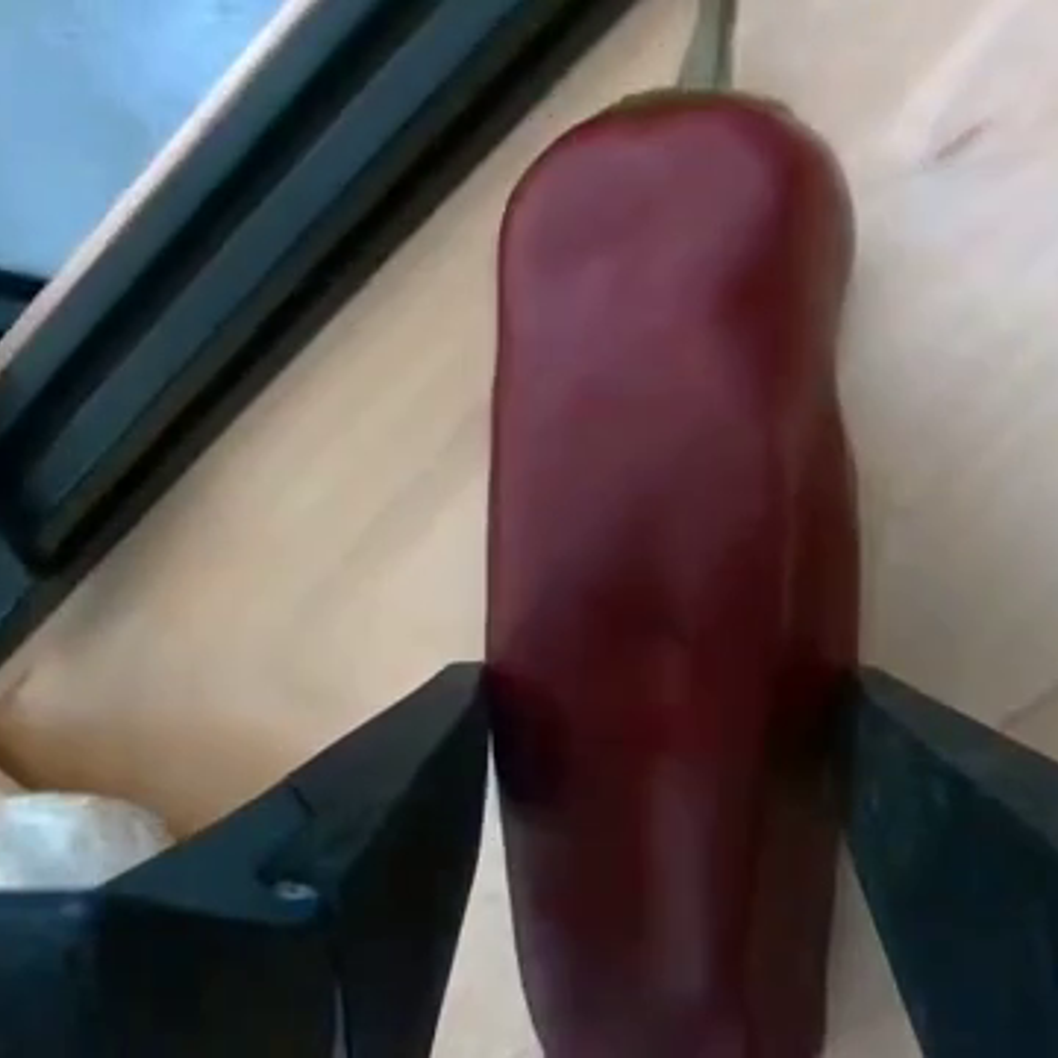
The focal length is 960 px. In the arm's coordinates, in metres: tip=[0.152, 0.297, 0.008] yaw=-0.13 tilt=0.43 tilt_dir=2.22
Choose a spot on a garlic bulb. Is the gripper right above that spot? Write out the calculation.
Garlic bulb: pixel (7, 824)
Going straight down, the gripper lands at: (672, 704)
Gap right in the picture: about -0.087 m
Gap up in the picture: about -0.019 m
Picture right, in the arm's axes = (cos(yaw), sin(yaw)) = (cos(-0.13), sin(-0.13)) = (0.992, -0.130)
Picture up, in the arm's axes = (-sin(yaw), cos(yaw)) = (0.130, 0.992)
Move = gap right * picture right + gap up * picture up = -0.087 * (0.992, -0.130) + (-0.019) * (0.130, 0.992) = (-0.089, -0.008) m
Target = tip + move = (0.152, 0.297) + (-0.089, -0.008) = (0.063, 0.289) m
Distance to move = sqrt((-0.089)^2 + (-0.008)^2) = 0.089 m
Lined up (within 0.02 m)? 0.089 >= 0.02, so no
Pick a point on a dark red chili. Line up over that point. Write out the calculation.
Dark red chili: pixel (671, 559)
Going straight down, the gripper lands at: (672, 704)
Gap right in the picture: about 0.002 m
Gap up in the picture: about 0.017 m
Picture right, in the arm's axes = (cos(yaw), sin(yaw)) = (cos(-0.13), sin(-0.13)) = (0.992, -0.130)
Picture up, in the arm's axes = (-sin(yaw), cos(yaw)) = (0.130, 0.992)
Move = gap right * picture right + gap up * picture up = 0.002 * (0.992, -0.130) + 0.017 * (0.130, 0.992) = (0.004, 0.017) m
Target = tip + move = (0.152, 0.297) + (0.004, 0.017) = (0.156, 0.314) m
Distance to move = sqrt(0.004^2 + 0.017^2) = 0.017 m
Lined up before moving (within 0.02 m)? 0.017 < 0.02, so yes
